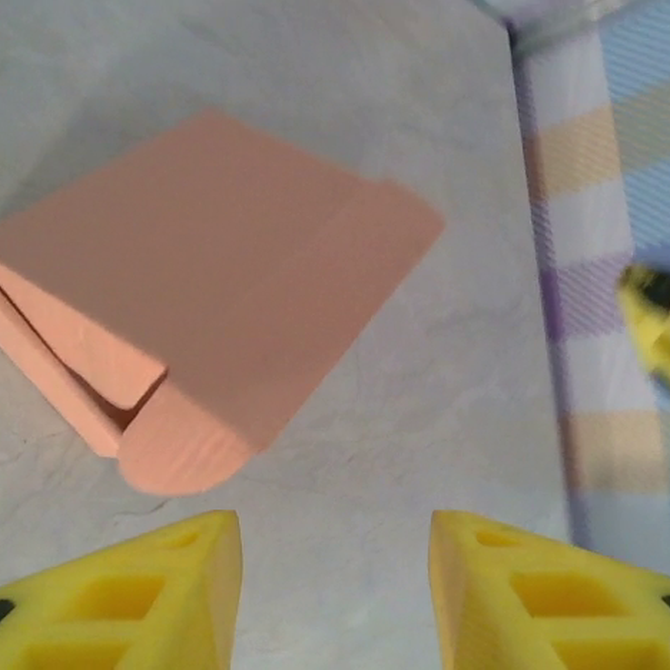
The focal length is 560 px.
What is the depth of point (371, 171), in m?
0.44
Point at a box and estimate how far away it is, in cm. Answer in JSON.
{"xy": [196, 341], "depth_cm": 18.9}
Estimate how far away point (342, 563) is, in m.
0.36
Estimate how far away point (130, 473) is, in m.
0.17
